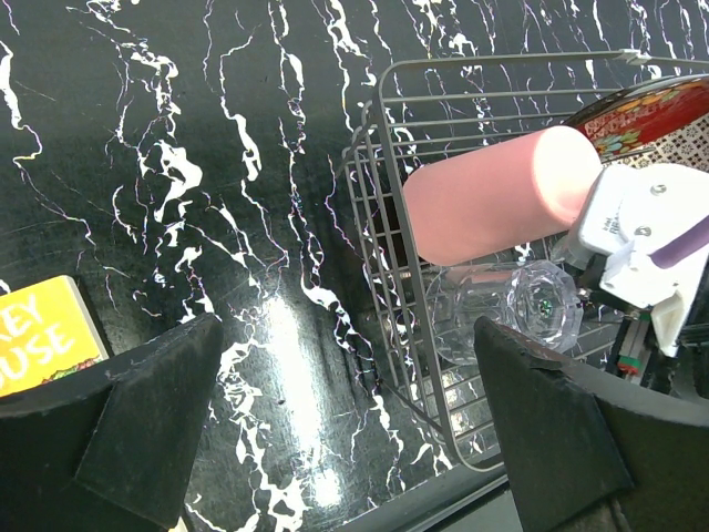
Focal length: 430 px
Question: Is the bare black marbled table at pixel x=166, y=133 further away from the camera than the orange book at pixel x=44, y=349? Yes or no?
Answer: Yes.

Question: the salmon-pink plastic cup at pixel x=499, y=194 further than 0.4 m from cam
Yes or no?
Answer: No.

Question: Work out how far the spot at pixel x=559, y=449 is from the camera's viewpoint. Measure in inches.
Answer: 3.6 in.

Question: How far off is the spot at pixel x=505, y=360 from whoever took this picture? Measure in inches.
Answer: 4.8 in.

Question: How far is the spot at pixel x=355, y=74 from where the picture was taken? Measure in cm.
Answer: 37.8 cm.

